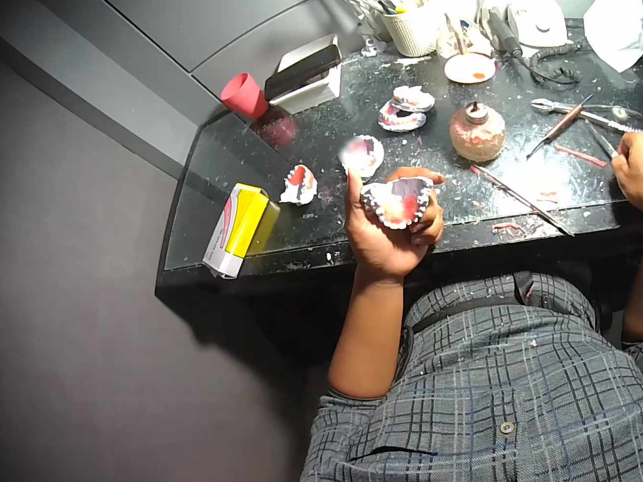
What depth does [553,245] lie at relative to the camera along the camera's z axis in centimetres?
35.2

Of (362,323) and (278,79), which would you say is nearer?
(362,323)

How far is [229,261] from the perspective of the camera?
0.487 metres

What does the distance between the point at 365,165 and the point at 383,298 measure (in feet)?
0.610

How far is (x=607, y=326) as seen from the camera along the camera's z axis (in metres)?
0.401

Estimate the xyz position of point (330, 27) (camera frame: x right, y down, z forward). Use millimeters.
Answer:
(-2, -464, 530)

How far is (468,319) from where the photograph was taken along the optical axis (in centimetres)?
31.6

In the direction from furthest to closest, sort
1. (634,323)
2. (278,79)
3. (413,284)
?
(278,79) → (413,284) → (634,323)

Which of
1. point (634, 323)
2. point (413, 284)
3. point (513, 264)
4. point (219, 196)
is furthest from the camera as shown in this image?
point (219, 196)

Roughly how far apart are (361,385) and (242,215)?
0.328m

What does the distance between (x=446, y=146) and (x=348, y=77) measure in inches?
11.23

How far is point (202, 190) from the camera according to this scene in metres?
0.654

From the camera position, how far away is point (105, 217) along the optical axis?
1.932ft

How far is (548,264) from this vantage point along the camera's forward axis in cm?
36.1

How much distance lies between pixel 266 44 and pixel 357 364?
66.1 cm

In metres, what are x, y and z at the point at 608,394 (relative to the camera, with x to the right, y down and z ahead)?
(0.228, 0.128, 0.131)

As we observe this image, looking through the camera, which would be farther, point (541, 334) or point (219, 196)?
point (219, 196)

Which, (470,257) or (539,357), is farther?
(470,257)

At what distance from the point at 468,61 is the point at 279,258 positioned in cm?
39.4

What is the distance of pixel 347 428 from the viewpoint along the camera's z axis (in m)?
0.328

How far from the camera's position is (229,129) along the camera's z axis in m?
0.692

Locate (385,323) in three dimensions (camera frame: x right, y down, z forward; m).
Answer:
(0.080, 0.105, 0.365)

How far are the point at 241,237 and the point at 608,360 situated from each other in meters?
0.529
